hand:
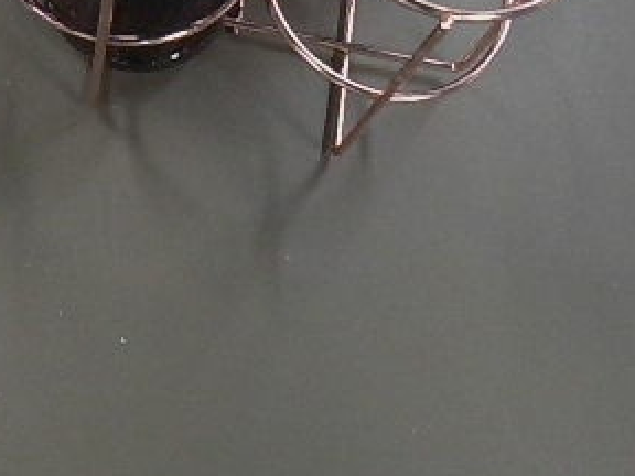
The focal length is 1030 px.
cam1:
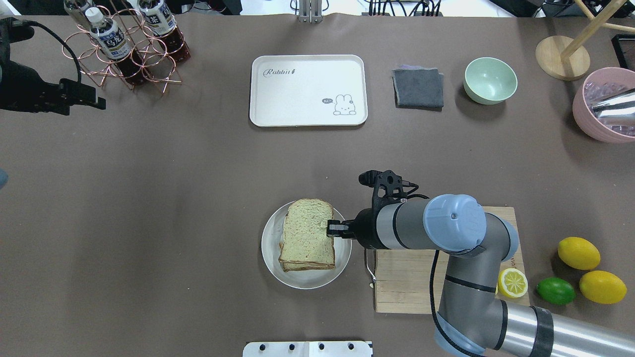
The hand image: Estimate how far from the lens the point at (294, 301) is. 0.361 m
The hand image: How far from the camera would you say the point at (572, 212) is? 0.398 m
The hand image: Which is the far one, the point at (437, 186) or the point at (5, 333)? the point at (437, 186)
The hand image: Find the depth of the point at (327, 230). 0.370 m
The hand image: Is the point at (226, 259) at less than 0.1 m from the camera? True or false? false
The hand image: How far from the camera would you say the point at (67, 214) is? 0.348 m
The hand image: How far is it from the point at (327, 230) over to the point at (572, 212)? 0.099 m
